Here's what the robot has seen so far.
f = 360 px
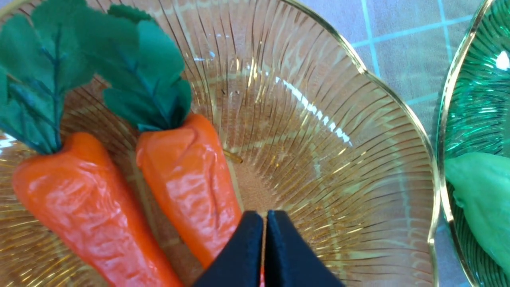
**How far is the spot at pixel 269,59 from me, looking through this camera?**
6.6 inches.

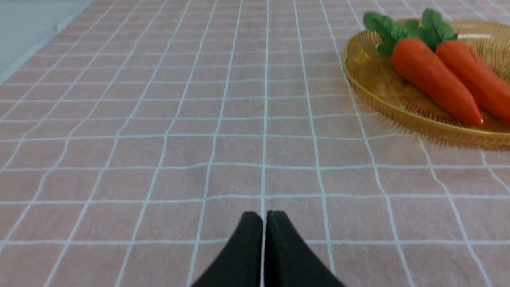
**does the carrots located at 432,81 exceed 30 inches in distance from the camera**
No.

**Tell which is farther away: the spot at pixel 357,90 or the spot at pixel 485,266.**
The spot at pixel 357,90.

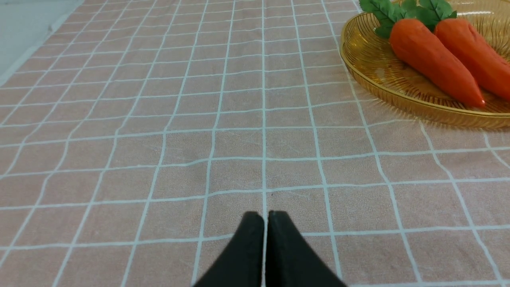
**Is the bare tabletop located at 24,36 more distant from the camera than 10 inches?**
Yes.

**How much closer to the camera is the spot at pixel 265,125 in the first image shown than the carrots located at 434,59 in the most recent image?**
7.0 inches.

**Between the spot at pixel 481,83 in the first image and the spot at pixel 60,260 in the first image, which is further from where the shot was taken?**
The spot at pixel 481,83 in the first image.

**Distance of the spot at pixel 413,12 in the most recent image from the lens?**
16.9 inches.

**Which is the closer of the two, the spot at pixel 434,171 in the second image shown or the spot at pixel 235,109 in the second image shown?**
The spot at pixel 434,171 in the second image shown.

